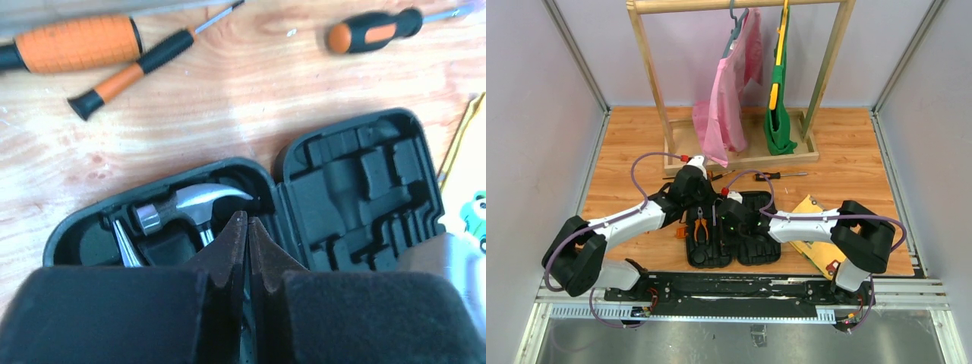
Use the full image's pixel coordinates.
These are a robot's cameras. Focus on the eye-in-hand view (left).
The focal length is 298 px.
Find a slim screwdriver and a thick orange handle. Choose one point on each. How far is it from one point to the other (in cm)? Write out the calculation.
Slim screwdriver: pixel (133, 71), depth ≈ 18.8 cm
Thick orange handle: pixel (75, 43), depth ≈ 16.4 cm
Offset across the image ≈ 2.4 cm
Depth offset = 18.8 - 16.4 = 2.4 cm
Straight-line distance = √(offset across the image² + depth offset²) = √(2.4² + 2.4²) = 3.4 cm
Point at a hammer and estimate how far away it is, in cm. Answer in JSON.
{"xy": [199, 202], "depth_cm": 18.4}
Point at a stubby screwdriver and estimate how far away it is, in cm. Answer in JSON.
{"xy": [375, 31], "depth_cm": 23.8}
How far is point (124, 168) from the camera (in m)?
0.197
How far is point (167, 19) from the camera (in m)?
0.205
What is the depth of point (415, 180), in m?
0.262
